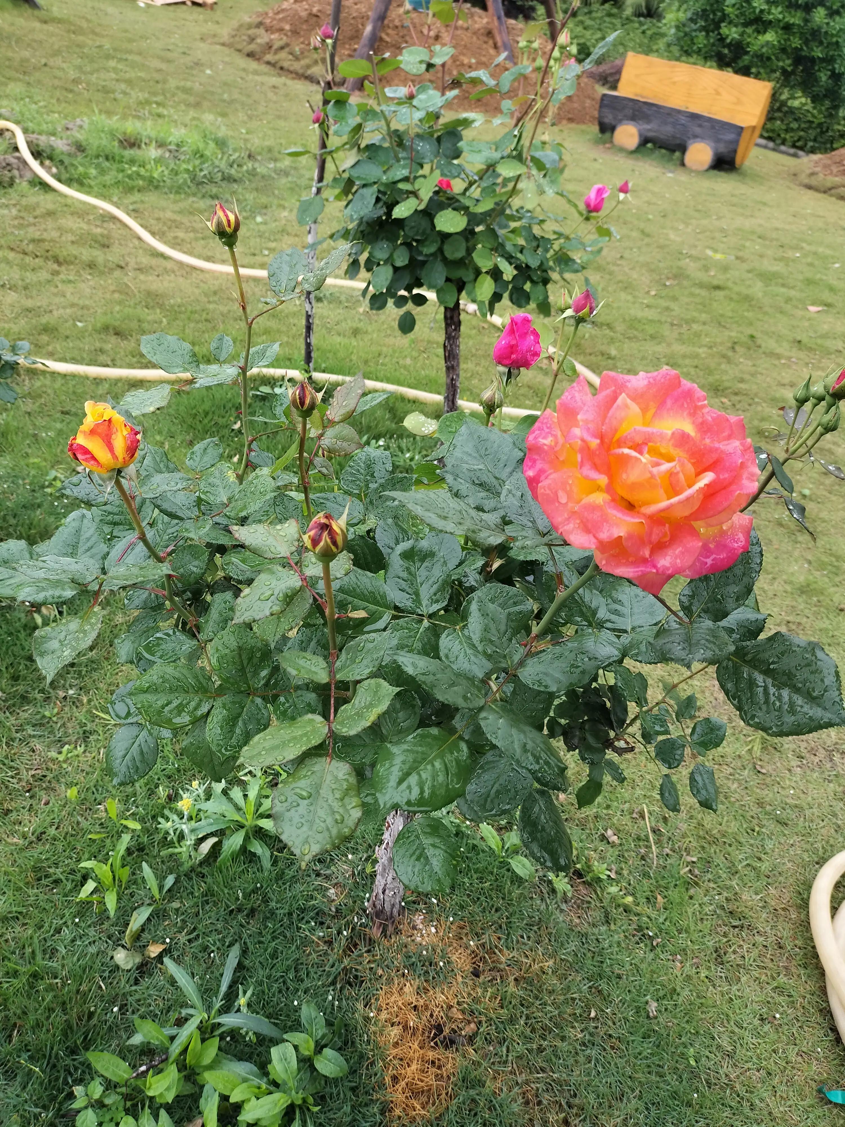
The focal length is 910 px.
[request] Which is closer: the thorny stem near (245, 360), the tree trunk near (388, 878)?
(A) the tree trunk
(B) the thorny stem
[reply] (B)
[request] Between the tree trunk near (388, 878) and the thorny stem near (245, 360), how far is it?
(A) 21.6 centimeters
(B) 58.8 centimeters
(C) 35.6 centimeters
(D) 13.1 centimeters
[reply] (B)
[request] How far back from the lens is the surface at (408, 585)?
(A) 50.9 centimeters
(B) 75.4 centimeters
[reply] (B)
